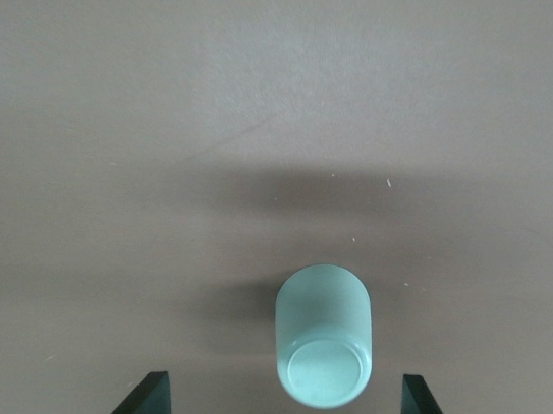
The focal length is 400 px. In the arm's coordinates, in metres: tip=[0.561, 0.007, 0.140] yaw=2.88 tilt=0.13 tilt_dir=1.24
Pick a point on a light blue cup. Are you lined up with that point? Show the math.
Light blue cup: at (324, 336)
Where the gripper would land: (300, 282)
Error right in the image ≈ 0.015 m
Error up in the image ≈ -0.011 m
Image right, in the arm's axes = (cos(yaw), sin(yaw)) = (cos(2.88), sin(2.88)) = (-0.966, 0.259)
Image up, in the arm's axes = (-sin(yaw), cos(yaw)) = (-0.259, -0.966)
Move = error right * image right + error up * image up = 0.015 * (-0.966, 0.259) + (-0.011) * (-0.259, -0.966) = (-0.012, 0.015) m
New position = tip + move = (0.561, 0.007) + (-0.012, 0.015) = (0.549, 0.022) m
Length of the move = sqrt((-0.012)^2 + 0.015^2) = 0.019 m
Lined up (within 0.02 m)? 0.019 < 0.02, so yes
